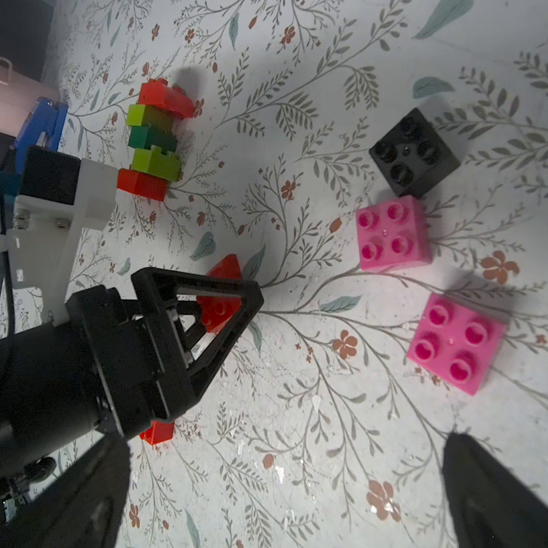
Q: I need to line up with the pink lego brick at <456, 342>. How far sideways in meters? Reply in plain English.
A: For the pink lego brick at <456, 342>: 0.073m to the right.
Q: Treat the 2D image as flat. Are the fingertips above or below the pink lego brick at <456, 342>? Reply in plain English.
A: In the 2D image, the fingertips are below the pink lego brick at <456, 342>.
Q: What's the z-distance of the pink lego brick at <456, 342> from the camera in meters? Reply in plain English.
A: 0.158m.
